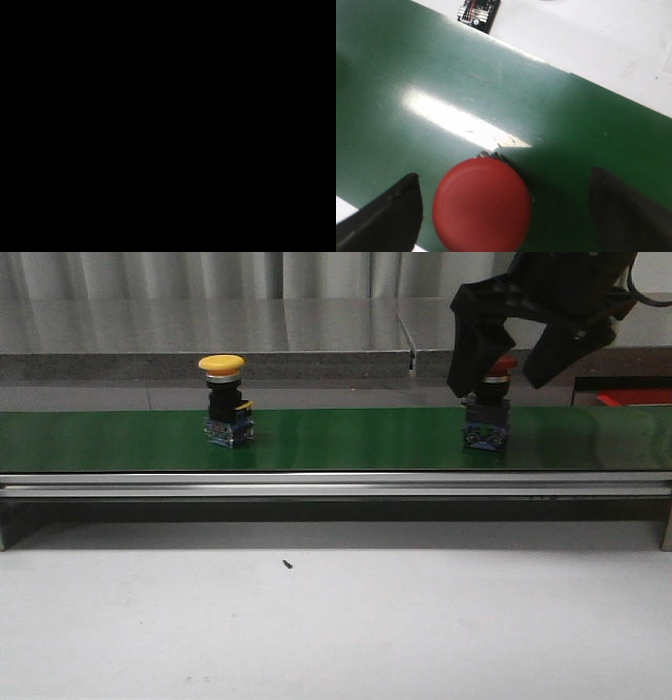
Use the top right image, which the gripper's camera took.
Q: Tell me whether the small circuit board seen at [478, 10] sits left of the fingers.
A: Yes
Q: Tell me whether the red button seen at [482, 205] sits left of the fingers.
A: Yes
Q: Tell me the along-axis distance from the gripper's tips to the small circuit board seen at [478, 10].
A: Roughly 7.1 inches ahead of the tips.
